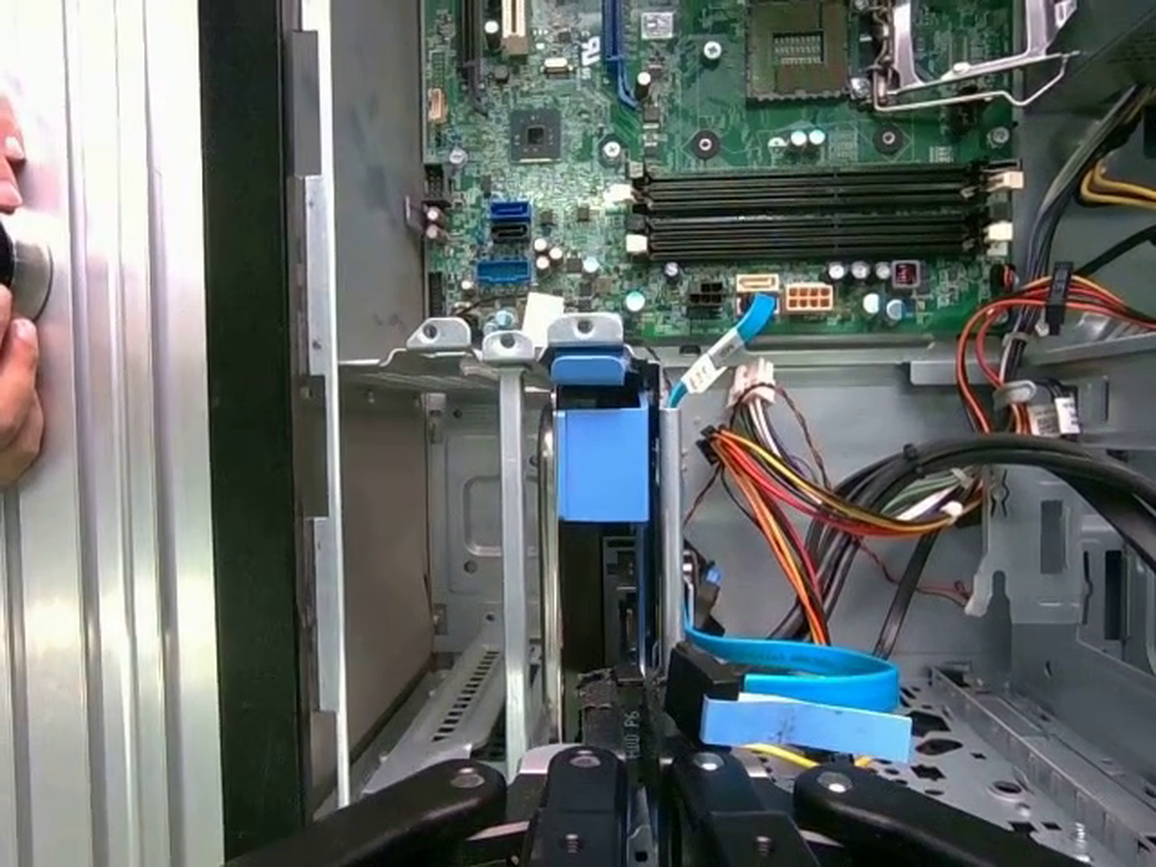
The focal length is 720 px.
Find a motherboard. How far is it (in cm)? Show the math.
Location: (652, 161)
Endpoints: (425, 171), (997, 171)
Size in pixels = 997 − 425 = 572 px
Physical size ≈ 23.2 cm
Depth = focal length × physical size / size in pixels = 720 × 23.2 / 572 = 29.2 cm
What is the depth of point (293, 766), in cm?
15.6
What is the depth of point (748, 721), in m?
0.125
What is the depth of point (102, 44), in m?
0.337
